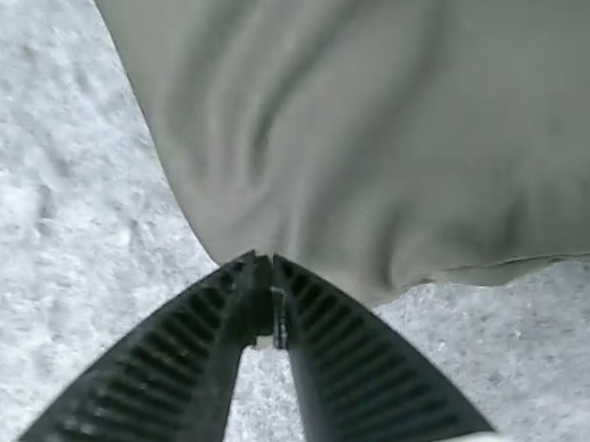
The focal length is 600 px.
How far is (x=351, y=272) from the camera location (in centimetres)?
20.1

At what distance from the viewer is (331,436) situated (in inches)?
3.47

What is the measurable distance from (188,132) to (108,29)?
4.3cm

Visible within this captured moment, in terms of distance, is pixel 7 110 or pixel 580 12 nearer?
pixel 580 12

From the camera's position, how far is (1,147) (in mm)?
225

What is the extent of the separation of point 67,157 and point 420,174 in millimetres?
129

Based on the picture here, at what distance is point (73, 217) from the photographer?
0.233m

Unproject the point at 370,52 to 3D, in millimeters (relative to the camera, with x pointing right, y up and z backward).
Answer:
(24, 53, -186)

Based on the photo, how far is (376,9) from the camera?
0.596 feet

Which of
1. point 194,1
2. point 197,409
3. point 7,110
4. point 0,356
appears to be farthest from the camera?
point 0,356

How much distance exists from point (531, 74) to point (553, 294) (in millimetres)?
90

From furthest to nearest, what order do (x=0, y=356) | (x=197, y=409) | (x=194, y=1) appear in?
(x=0, y=356), (x=194, y=1), (x=197, y=409)

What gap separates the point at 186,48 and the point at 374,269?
95 millimetres

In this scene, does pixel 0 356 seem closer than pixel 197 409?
No

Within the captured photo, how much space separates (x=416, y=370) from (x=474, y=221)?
112 mm

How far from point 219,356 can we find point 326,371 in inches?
0.72

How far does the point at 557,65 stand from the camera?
0.191 meters

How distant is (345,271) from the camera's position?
0.201 meters

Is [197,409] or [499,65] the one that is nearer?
[197,409]

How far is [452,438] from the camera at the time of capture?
0.274 feet

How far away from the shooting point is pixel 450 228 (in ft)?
0.656

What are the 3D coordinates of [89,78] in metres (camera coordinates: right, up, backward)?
(-0.073, 0.051, -0.214)

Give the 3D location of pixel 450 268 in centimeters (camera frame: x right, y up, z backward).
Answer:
(5.2, -1.6, -20.2)
